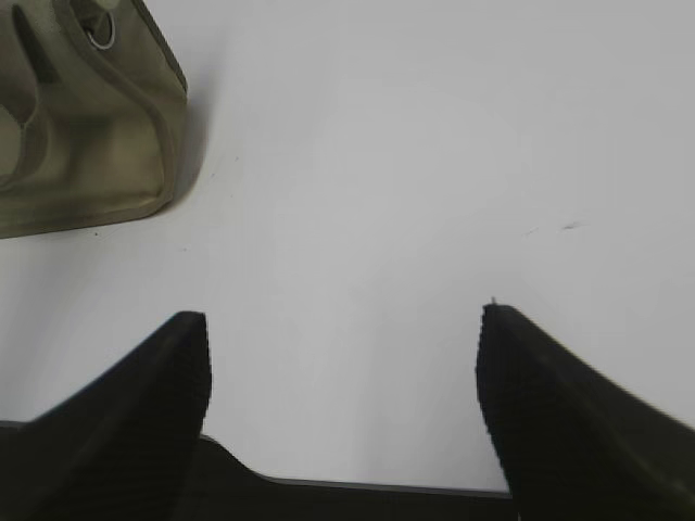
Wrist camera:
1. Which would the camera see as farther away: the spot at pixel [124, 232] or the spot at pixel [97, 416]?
The spot at pixel [124, 232]
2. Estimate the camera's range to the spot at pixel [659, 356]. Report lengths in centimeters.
33 cm
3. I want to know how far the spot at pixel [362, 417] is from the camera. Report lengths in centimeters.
33 cm
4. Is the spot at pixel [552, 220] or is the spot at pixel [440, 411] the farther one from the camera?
The spot at pixel [552, 220]
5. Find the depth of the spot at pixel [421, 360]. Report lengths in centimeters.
35 cm
